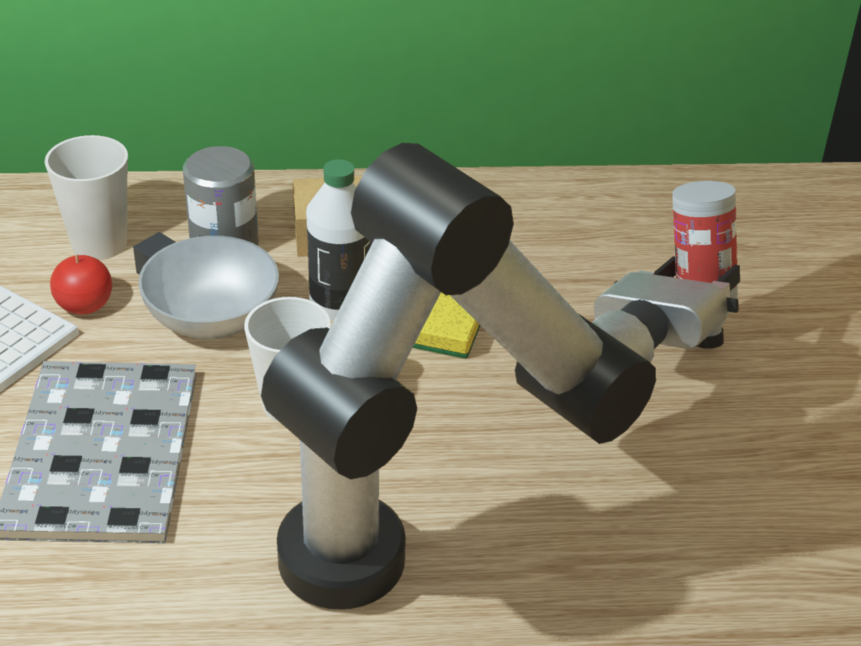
What's the distance between the bottle at pixel <334, 239> and the book at pixel <98, 453>? Measure in m.

~0.31 meters

the cup at pixel <92, 198> further than 0.85 meters from cam
(Y/N)

Y

Need depth of the point at <22, 57> from the camera. Measure in m.

~1.79 meters

